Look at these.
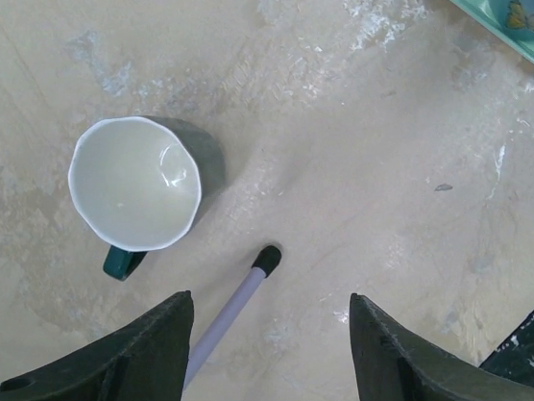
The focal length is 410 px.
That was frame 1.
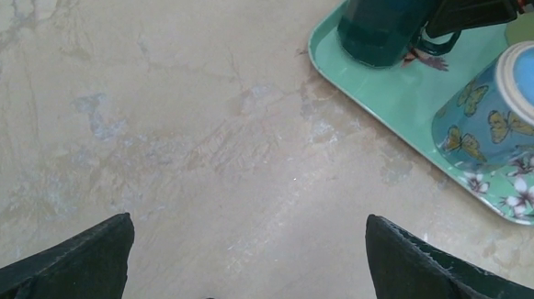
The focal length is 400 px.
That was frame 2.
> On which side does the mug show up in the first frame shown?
left
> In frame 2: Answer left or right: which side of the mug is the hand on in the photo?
left
